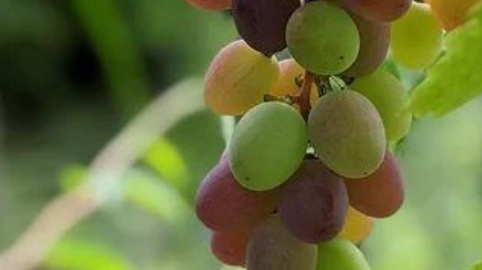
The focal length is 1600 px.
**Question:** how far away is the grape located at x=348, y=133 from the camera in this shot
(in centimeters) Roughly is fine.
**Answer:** 34 centimeters.

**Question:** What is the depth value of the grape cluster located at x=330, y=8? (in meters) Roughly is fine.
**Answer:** 0.34 meters.

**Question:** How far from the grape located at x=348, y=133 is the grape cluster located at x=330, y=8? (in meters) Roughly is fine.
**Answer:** 0.03 meters.

